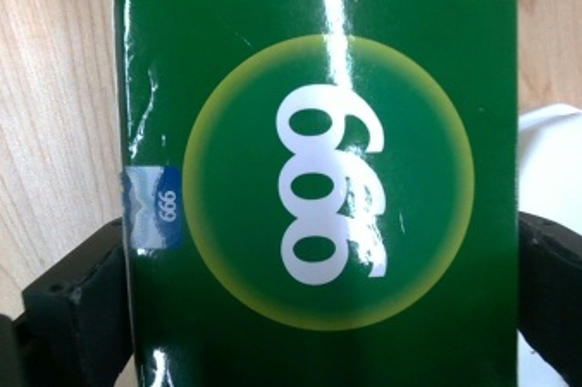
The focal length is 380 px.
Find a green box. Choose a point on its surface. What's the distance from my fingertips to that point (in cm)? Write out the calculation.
Where the fingertips would meet: at (325, 227), depth ≈ 11.2 cm
Green box: at (319, 112), depth ≈ 6.8 cm
Ahead = object depth - fingertip depth = 6.8 - 11.2 = -4.4 cm
Right of the fingertips ≈ -0.5 cm
Down from the fingertips ≈ -2.3 cm
Straight-line distance = sqrt(ahead^2 + right^2 + down^2) = sqrt((-4.4)^2 + (-0.5)^2 + (-2.3)^2) = 5.0 cm
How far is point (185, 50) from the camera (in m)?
0.07
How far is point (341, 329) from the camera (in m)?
0.07
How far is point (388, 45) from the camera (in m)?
0.07
